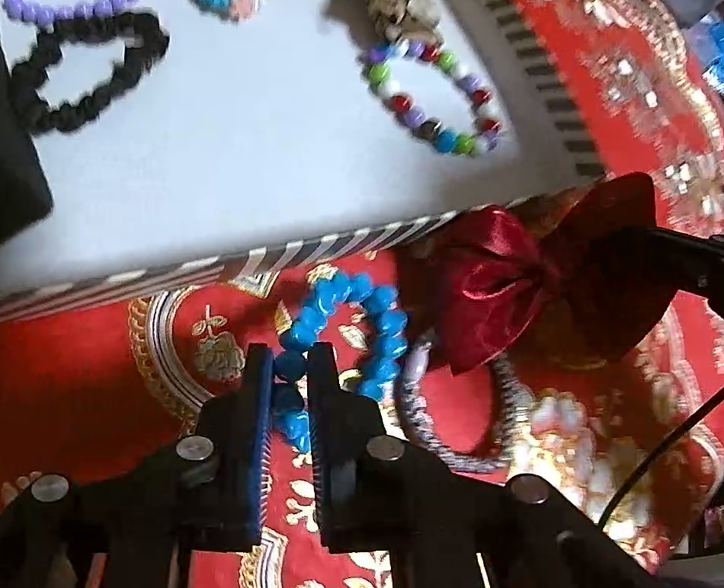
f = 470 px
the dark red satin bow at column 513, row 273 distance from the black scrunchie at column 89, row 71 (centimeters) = 18.9
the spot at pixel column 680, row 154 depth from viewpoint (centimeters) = 32.0
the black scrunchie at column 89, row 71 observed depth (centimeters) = 15.3
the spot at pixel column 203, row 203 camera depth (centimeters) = 16.1
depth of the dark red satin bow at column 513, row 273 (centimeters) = 17.1
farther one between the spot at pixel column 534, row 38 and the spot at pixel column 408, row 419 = spot at pixel column 534, row 38
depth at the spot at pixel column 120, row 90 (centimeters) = 15.3
